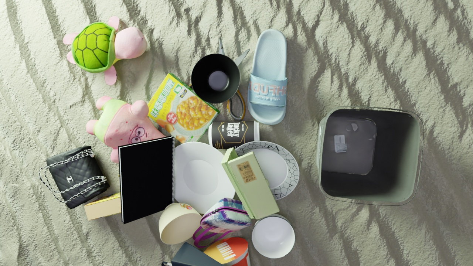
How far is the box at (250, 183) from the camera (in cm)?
85.8
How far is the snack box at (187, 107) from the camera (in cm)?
90.6
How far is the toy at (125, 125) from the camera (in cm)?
90.2
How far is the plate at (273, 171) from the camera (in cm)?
88.5
